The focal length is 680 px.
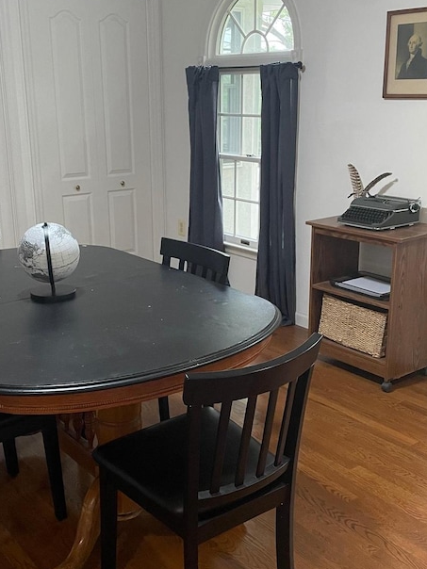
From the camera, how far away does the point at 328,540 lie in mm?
2282

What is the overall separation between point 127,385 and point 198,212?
10.4ft

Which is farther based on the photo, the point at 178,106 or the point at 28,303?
the point at 178,106

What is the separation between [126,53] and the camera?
16.1 feet

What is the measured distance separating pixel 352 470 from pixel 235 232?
95.9 inches

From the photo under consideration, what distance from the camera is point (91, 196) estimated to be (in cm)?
494

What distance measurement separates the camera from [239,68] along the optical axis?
14.5 ft

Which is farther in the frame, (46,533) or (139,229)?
(139,229)

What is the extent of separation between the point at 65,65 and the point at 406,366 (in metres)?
3.00

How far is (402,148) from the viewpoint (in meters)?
3.57

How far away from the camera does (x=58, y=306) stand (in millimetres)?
2362

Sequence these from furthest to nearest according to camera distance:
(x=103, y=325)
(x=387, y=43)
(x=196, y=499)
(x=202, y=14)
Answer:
(x=202, y=14) > (x=387, y=43) > (x=103, y=325) > (x=196, y=499)

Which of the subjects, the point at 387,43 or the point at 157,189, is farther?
the point at 157,189

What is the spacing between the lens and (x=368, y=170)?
3.78 metres

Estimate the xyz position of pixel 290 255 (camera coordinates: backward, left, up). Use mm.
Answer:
(-4252, -485, 180)

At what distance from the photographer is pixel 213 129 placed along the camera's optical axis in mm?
4591

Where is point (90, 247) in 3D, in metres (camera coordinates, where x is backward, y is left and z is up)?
(-3.33, 0.61, 0.18)

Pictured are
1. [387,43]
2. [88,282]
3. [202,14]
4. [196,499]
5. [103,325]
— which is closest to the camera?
[196,499]

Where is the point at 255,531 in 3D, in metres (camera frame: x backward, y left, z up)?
(-2.33, -0.15, -0.86)

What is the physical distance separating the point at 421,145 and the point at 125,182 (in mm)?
2360

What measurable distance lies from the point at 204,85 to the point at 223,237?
1.05m

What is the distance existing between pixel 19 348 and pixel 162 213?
3452 mm

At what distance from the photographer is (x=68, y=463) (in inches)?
108
